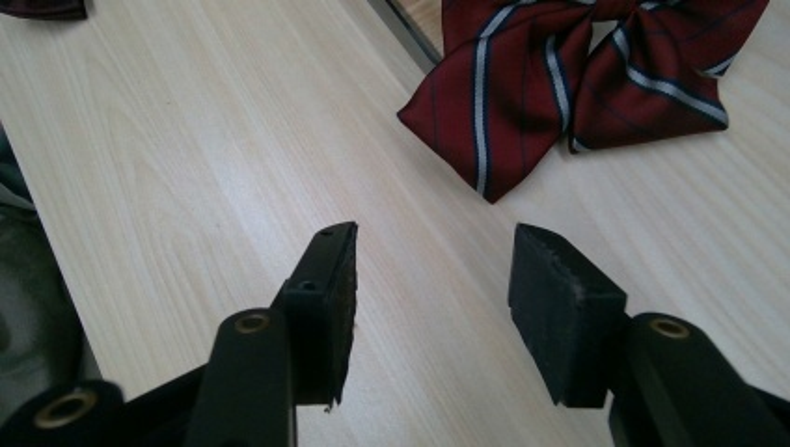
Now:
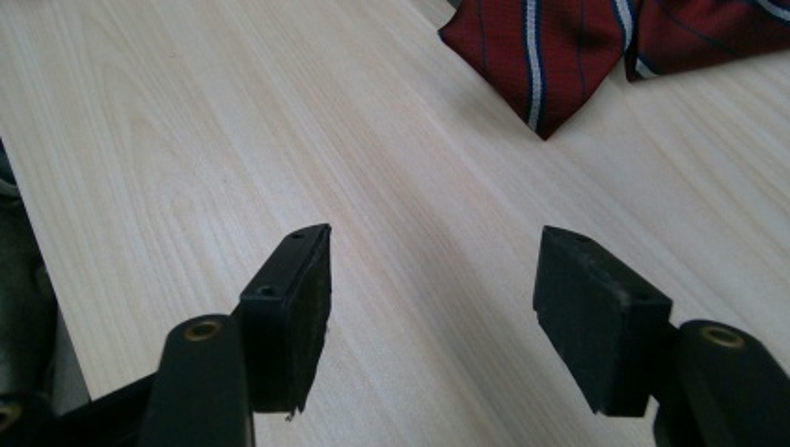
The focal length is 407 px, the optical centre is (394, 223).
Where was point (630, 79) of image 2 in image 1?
[572, 151]
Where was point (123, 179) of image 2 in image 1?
[131, 219]
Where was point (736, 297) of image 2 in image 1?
hidden
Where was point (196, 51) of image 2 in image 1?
[190, 99]
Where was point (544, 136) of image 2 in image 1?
[492, 200]
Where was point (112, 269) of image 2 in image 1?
[125, 298]
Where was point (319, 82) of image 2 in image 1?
[299, 137]
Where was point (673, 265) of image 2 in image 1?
hidden
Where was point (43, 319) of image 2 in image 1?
[68, 323]
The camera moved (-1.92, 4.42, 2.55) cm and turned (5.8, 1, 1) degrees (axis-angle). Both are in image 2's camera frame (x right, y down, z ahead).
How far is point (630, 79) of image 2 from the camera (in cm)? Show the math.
Match in image 1: (572, 151)
Lens distortion: small
With the camera's turn undone = (572, 151) rotated by (-5.8, -1, -1) degrees = (560, 190)
Disparity in y = 190 − 79 = 111 px
Pixels from centre = 190 − 223 = -33 px
Depth = (focal length × move down − pixels from centre × move ahead) ÷ disparity = (407 × 4.42 − (-33) × 2.55) ÷ 111 = (1798.94 − (-84.15)) ÷ 111 = 1883.09 ÷ 111 = 17.0 cm
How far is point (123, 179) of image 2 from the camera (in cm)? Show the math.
Match in image 1: (131, 219)
Lens distortion: small
With the camera's turn undone = (131, 219) rotated by (-5.8, -1, -1) degrees = (120, 265)
Disparity in y = 265 − 179 = 86 px
Pixels from centre = 265 − 223 = 42 px
Depth = (focal length × move down − pixels from centre × move ahead) ÷ disparity = (407 × 4.42 − 42 × 2.55) ÷ 86 = (1798.94 − 107.1) ÷ 86 = 1691.84 ÷ 86 = 19.7 cm
